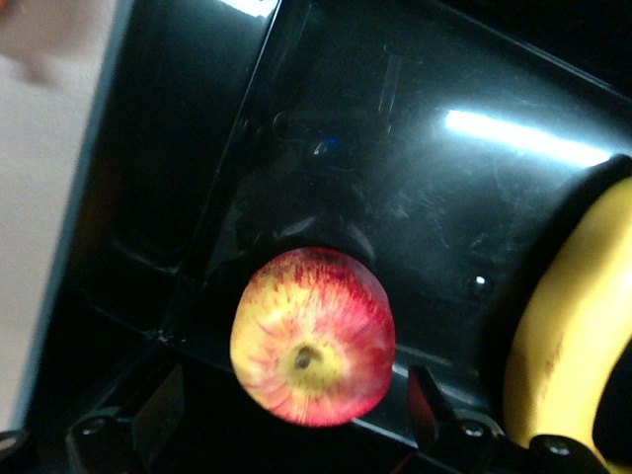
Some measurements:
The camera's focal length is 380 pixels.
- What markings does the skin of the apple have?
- It has red streaks and patches over a yellow background.
- Is the blurred apple located at 312,336 nearer than 0.092 meters to the camera or not? (Y/N)
- N
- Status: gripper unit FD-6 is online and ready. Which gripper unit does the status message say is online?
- FD-6
- How far does the camera sit from the black tray located at 513,132, in metres? Reply in plain English.
- The black tray located at 513,132 appears at a camera distance of 0.18 meters.
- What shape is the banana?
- It is long and curved.
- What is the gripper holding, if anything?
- Nothing, its jaws are open
- What's the distance from my viewpoint to point 301,69, in metres? Reply in plain English.
- The distance between the lens and point 301,69 is 0.18 meters.
